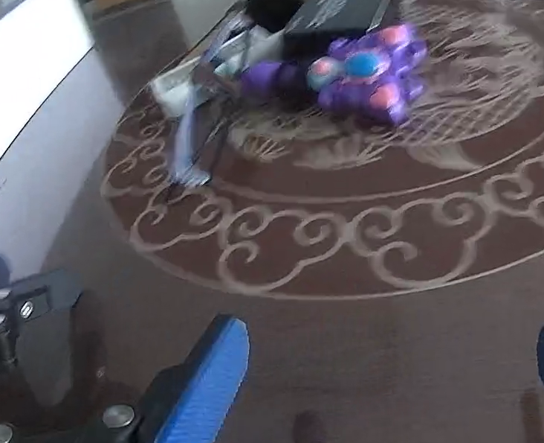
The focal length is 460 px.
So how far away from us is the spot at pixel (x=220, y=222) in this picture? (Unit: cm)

20.8 centimeters

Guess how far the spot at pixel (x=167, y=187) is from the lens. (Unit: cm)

24.1 centimeters

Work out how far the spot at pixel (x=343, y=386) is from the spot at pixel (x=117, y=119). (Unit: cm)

26.3 centimeters

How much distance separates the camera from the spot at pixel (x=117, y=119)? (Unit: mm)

322 millimeters

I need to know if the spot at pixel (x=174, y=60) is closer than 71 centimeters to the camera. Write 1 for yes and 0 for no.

1

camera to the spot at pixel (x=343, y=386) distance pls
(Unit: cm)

13.7 centimeters

